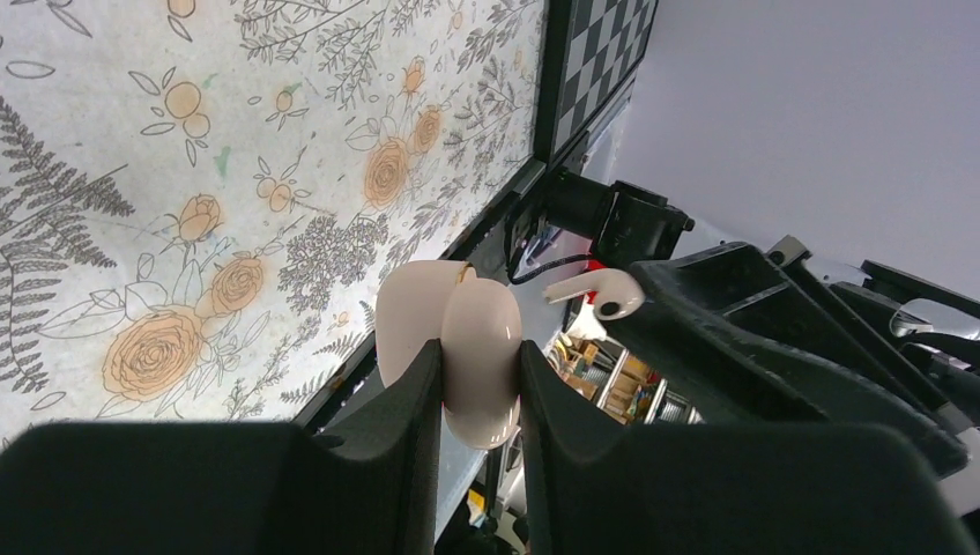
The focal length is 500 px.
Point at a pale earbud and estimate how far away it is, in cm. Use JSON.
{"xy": [481, 338], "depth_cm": 13.1}
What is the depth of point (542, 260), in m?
0.67
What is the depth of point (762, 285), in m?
0.20
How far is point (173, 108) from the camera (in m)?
0.16
